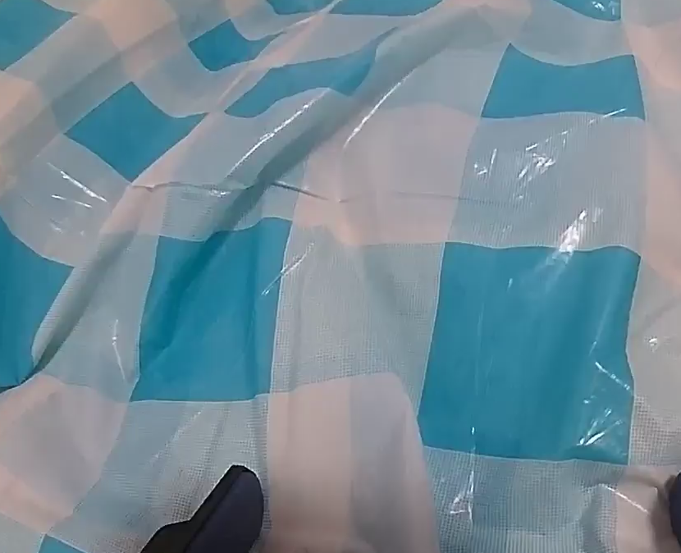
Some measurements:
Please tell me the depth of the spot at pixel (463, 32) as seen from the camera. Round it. About 18 cm from the camera.
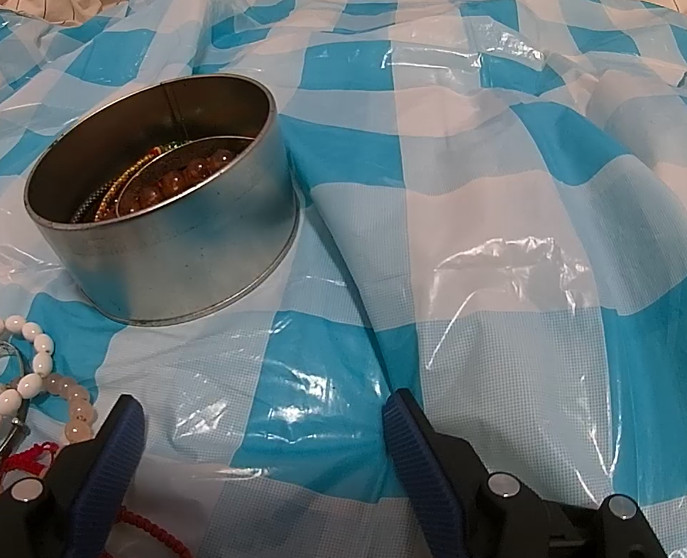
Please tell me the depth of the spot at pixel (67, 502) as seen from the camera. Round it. About 6 cm from the camera.
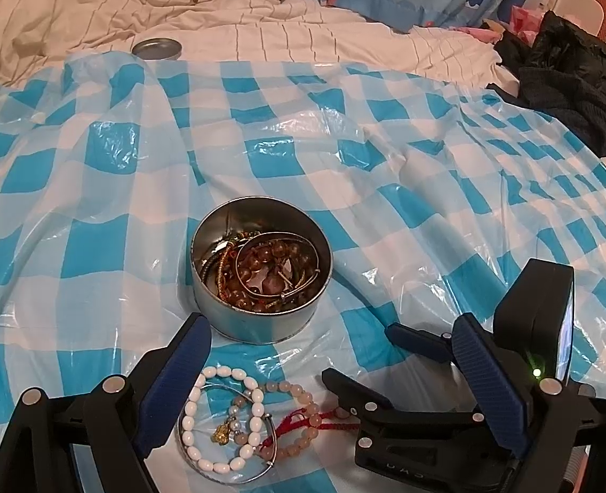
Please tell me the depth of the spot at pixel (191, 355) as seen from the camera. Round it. About 10 cm from the camera.
